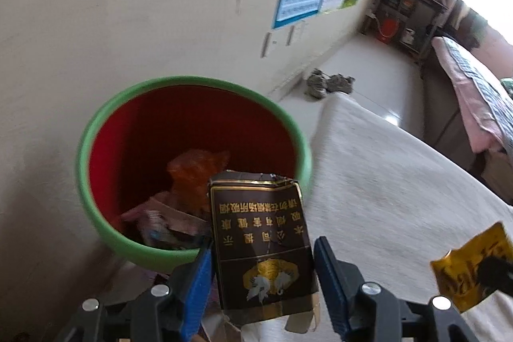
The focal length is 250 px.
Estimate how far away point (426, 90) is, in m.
1.407
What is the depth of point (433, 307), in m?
0.060
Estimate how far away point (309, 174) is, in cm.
23.0
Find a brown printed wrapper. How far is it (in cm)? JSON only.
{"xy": [267, 279], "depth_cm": 10.9}
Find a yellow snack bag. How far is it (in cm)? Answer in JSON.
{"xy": [455, 271], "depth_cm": 11.3}
